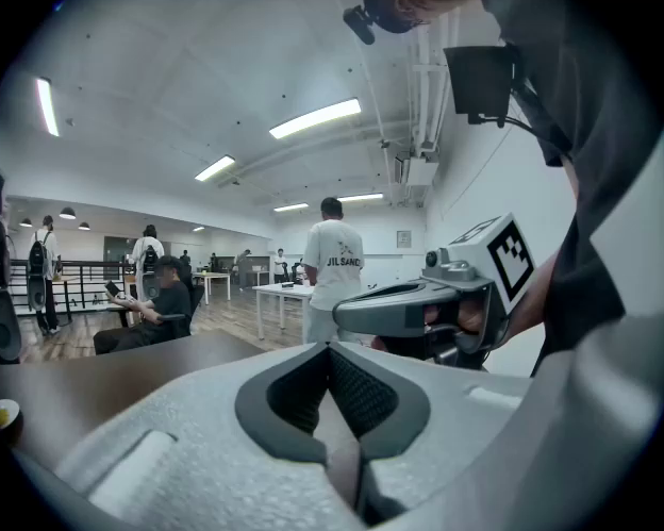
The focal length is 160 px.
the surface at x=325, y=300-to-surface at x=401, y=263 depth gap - 13.8 ft
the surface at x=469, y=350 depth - 0.3 ft
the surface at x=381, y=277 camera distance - 18.1 ft
